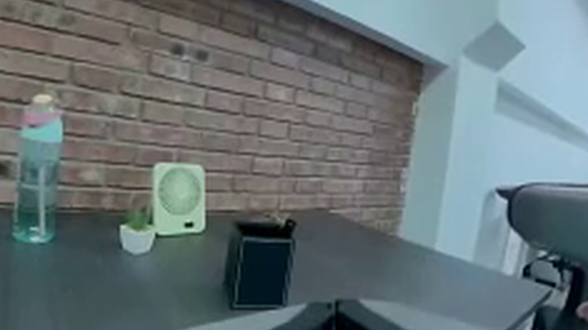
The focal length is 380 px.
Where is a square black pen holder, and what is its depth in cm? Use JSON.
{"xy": [258, 263], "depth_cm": 54.9}
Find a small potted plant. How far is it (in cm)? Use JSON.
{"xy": [136, 231], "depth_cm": 66.4}
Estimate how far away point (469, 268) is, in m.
0.902
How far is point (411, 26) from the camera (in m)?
1.452
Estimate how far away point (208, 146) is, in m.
1.053
